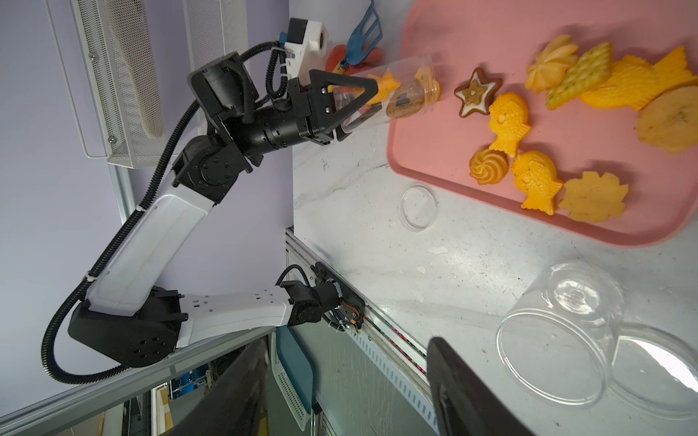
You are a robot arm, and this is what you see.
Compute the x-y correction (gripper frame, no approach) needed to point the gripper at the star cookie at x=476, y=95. Right by 5.8 inches, up by 2.9 inches.
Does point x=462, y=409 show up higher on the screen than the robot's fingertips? No.
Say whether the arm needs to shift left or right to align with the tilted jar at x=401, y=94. Right.
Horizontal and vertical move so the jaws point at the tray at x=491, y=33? Right by 6.3 inches, up by 5.2 inches.
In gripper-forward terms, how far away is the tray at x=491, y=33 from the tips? About 10.3 inches.
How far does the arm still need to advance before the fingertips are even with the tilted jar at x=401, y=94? About 10.3 inches.
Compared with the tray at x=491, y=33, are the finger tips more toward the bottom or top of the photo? Bottom.
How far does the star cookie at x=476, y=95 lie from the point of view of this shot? About 10.9 inches.
